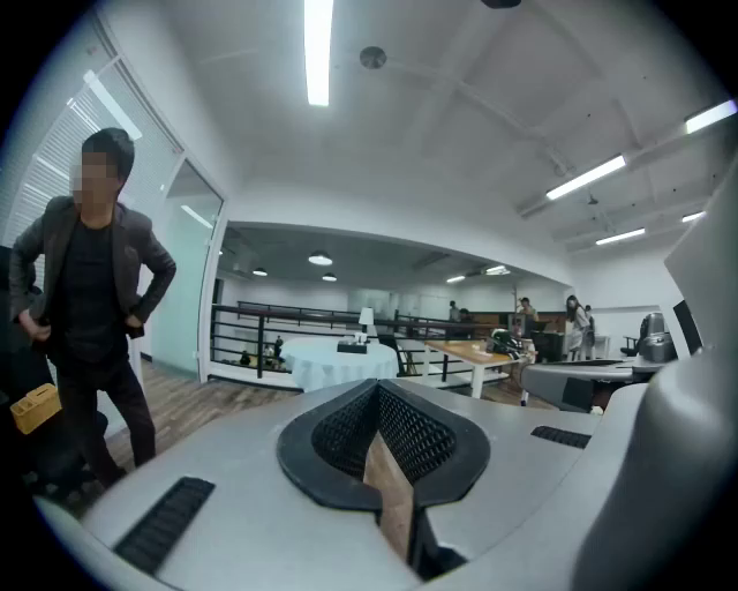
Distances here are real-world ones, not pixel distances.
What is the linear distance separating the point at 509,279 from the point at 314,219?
6.723 metres

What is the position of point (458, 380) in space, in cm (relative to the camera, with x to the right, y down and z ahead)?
(134.1, 136.2, 244.3)

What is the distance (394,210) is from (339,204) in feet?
2.625

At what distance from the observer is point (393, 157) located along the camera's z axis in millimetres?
2449

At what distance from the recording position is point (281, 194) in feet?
6.893

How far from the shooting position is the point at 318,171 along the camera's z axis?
7.318 feet

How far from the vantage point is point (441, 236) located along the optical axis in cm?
251.3

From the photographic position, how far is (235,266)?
171.02 inches

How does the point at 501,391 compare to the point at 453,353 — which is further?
the point at 501,391

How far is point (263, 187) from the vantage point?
2.054m

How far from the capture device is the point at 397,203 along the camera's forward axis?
242.4cm

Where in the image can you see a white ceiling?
(461, 139)

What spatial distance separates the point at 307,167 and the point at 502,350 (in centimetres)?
344.0

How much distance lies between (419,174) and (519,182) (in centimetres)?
206.5

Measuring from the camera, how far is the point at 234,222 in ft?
6.381

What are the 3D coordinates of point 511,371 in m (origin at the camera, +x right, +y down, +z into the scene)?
(2.293, 1.279, 2.323)

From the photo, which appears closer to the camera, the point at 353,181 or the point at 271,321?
the point at 353,181

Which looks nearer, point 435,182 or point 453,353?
point 453,353
